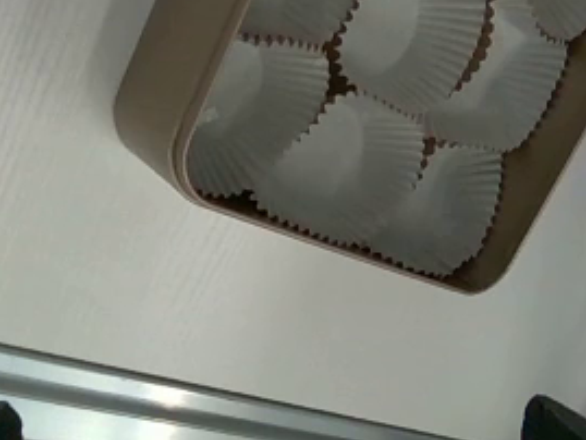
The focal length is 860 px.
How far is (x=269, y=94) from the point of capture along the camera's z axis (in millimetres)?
344

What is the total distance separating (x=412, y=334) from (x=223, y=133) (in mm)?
179

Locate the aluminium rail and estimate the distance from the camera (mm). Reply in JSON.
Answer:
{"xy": [105, 434], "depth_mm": 379}

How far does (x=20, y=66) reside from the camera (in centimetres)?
30.2

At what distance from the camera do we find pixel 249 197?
0.343m

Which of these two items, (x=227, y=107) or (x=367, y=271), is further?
(x=367, y=271)

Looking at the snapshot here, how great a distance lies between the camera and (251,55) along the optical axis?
1.097 feet

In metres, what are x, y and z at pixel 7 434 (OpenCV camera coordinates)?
(-0.048, 0.036, 0.139)

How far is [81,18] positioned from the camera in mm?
308

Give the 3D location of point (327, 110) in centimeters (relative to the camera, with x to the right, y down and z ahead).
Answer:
(1.4, -4.4, 35.1)

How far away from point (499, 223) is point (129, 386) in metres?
0.188

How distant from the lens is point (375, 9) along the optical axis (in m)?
0.366

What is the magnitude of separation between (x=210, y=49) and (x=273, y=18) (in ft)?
0.168

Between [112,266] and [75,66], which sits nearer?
[75,66]

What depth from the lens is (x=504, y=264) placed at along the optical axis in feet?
1.287

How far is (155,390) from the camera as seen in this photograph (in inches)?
15.18

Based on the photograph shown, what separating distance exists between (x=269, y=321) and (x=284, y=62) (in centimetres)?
13.0

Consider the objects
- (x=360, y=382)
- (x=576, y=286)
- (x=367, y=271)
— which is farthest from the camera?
(x=576, y=286)
